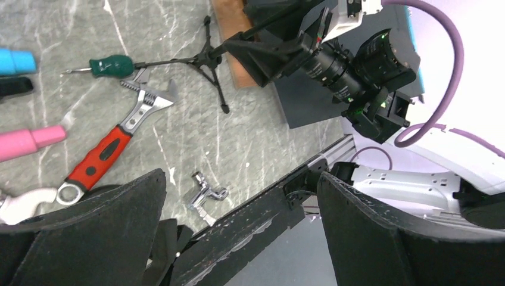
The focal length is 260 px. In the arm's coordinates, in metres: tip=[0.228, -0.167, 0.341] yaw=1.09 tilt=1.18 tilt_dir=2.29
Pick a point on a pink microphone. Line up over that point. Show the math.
Pink microphone: pixel (21, 142)
Where the gripper would land: (106, 179)
Gap right in the picture: about -0.104 m
Gap up in the picture: about 0.042 m
Picture right, in the arm's axes = (cos(yaw), sin(yaw)) = (cos(1.09), sin(1.09)) = (0.462, 0.887)
Picture up, in the arm's axes = (-sin(yaw), cos(yaw)) = (-0.887, 0.462)
Move = gap right * picture right + gap up * picture up = -0.104 * (0.462, 0.887) + 0.042 * (-0.887, 0.462) = (-0.085, -0.073) m
Target = tip + move = (0.228, -0.167) + (-0.085, -0.073) = (0.143, -0.240) m
Distance to move = sqrt((-0.085)^2 + (-0.073)^2) = 0.112 m
Lined up before moving (within 0.02 m)? 0.112 >= 0.02, so no
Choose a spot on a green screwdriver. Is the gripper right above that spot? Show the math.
Green screwdriver: pixel (116, 65)
Where the gripper would land: (106, 179)
Gap right in the picture: about -0.009 m, after correcting for the viewing angle (in raw pixels, the point is right of the landing spot)
Gap up in the picture: about 0.171 m
Picture right, in the arm's axes = (cos(yaw), sin(yaw)) = (cos(1.09), sin(1.09)) = (0.462, 0.887)
Picture up, in the arm's axes = (-sin(yaw), cos(yaw)) = (-0.887, 0.462)
Move = gap right * picture right + gap up * picture up = -0.009 * (0.462, 0.887) + 0.171 * (-0.887, 0.462) = (-0.156, 0.071) m
Target = tip + move = (0.228, -0.167) + (-0.156, 0.071) = (0.072, -0.096) m
Distance to move = sqrt((-0.156)^2 + 0.071^2) = 0.171 m
Lined up (within 0.02 m)? 0.171 >= 0.02, so no
